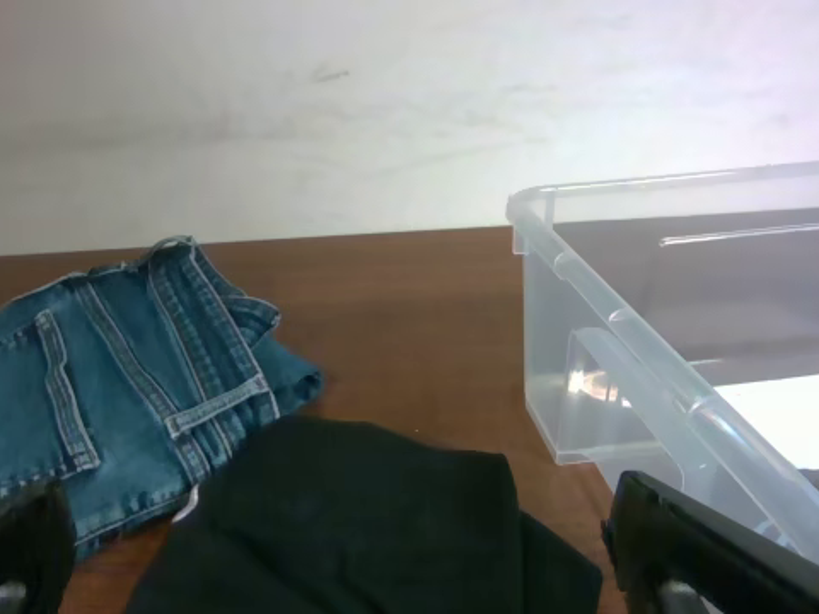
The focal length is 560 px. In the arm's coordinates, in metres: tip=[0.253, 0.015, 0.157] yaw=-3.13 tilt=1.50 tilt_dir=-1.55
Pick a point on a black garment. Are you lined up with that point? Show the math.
Black garment: at (350, 521)
Spot straight below the gripper: below the picture
Gap right in the picture: about -0.007 m
Gap up in the picture: about 0.104 m
Picture right, in the arm's axes = (cos(yaw), sin(yaw)) = (cos(-3.13), sin(-3.13)) = (-1.000, -0.012)
Picture up, in the arm's axes = (-sin(yaw), cos(yaw)) = (0.012, -1.000)
Move = gap right * picture right + gap up * picture up = -0.007 * (-1.000, -0.012) + 0.104 * (0.012, -1.000) = (0.008, -0.104) m
New position = tip + move = (0.253, 0.015) + (0.008, -0.104) = (0.261, -0.089) m
Length of the move = sqrt(0.008^2 + (-0.104)^2) = 0.104 m
Lined up (within 0.02 m)? 0.104 >= 0.02, so no
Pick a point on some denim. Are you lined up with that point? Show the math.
Denim: at (108, 389)
Spot straight below the gripper: below the picture
Gap right in the picture: about -0.154 m
Gap up in the picture: about 0.198 m
Picture right, in the arm's axes = (cos(yaw), sin(yaw)) = (cos(-3.13), sin(-3.13)) = (-1.000, -0.012)
Picture up, in the arm's axes = (-sin(yaw), cos(yaw)) = (0.012, -1.000)
Move = gap right * picture right + gap up * picture up = -0.154 * (-1.000, -0.012) + 0.198 * (0.012, -1.000) = (0.156, -0.196) m
New position = tip + move = (0.253, 0.015) + (0.156, -0.196) = (0.409, -0.181) m
Length of the move = sqrt(0.156^2 + (-0.196)^2) = 0.251 m
Lined up (within 0.02 m)? 0.251 >= 0.02, so no
